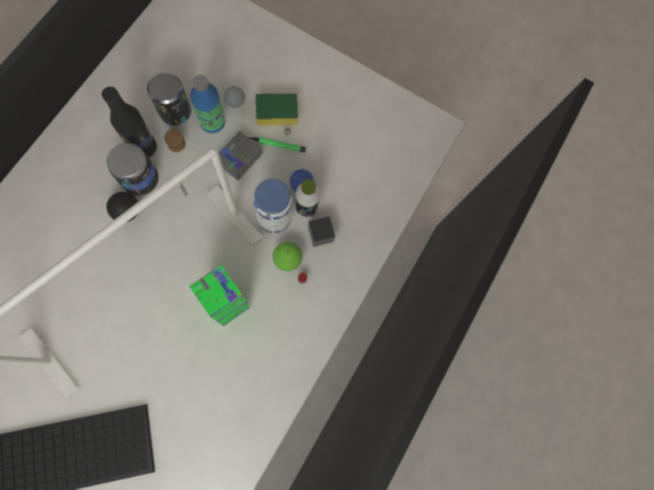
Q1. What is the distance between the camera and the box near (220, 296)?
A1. ~0.912 metres

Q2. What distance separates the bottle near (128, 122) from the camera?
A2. ~1.025 metres

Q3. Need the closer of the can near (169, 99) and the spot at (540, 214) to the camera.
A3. the can near (169, 99)

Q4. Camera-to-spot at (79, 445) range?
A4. ~1.005 metres

